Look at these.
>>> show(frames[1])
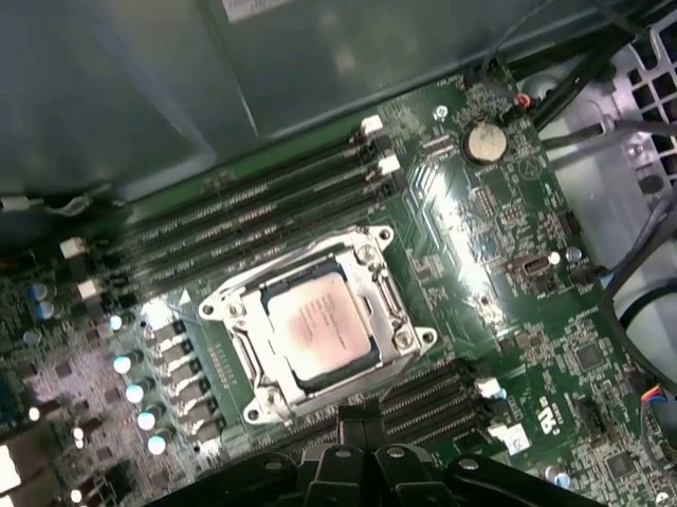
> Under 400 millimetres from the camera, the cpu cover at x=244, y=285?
yes
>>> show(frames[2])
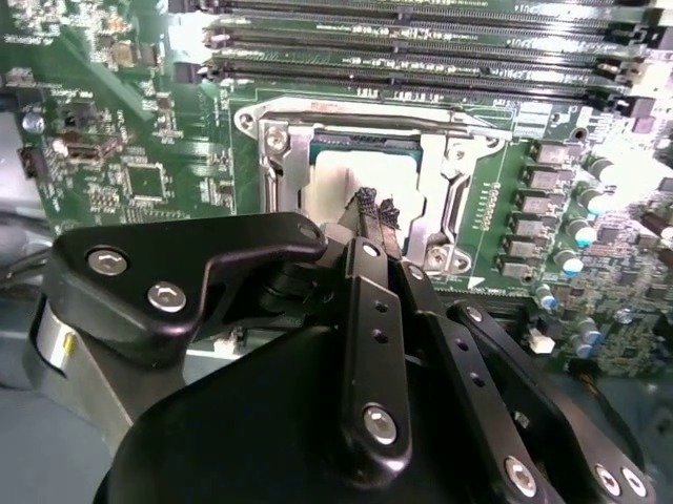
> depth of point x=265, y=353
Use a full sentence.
The distance from the camera to point x=265, y=353 comes out to 77 millimetres.
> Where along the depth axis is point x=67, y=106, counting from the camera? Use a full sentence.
Along the camera's viewing axis, point x=67, y=106 is 163 millimetres out.
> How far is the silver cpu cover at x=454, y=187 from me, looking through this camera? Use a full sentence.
The silver cpu cover at x=454, y=187 has a depth from the camera of 164 millimetres.
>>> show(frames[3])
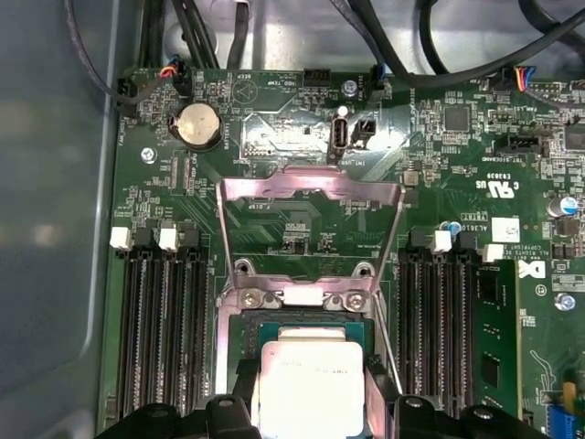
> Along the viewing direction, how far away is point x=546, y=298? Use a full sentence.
The estimated depth of point x=546, y=298 from the camera is 166 millimetres.
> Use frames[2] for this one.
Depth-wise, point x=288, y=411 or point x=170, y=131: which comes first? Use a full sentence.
Between point x=288, y=411 and point x=170, y=131, the one that comes first in depth is point x=288, y=411.
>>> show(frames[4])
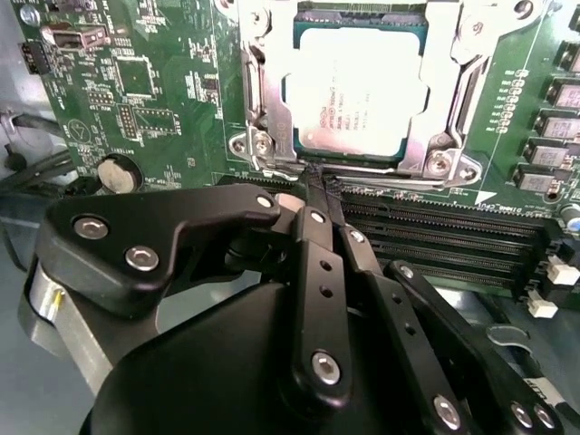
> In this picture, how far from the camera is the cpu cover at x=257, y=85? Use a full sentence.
The distance from the camera to the cpu cover at x=257, y=85 comes out to 134 millimetres.
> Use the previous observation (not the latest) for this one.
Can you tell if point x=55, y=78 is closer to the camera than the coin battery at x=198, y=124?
yes
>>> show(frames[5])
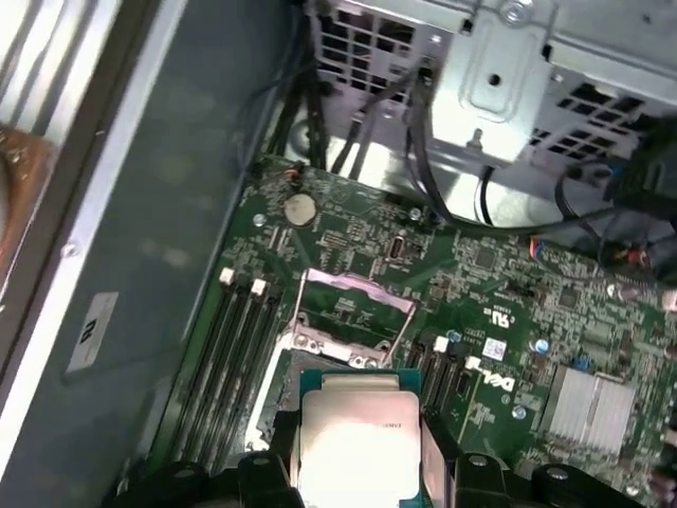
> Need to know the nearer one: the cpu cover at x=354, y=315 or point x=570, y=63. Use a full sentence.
In the depth comparison of the cpu cover at x=354, y=315 and point x=570, y=63, the closer one is point x=570, y=63.
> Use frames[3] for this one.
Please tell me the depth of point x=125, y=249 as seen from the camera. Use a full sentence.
Along the camera's viewing axis, point x=125, y=249 is 153 millimetres out.
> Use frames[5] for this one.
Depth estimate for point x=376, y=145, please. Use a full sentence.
Point x=376, y=145 has a depth from the camera of 292 millimetres.
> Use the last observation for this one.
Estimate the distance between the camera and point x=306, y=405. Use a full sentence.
Point x=306, y=405 is at a depth of 149 millimetres.
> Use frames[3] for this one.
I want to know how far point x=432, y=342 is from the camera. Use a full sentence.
Relative to the camera, point x=432, y=342 sits at a depth of 160 millimetres.
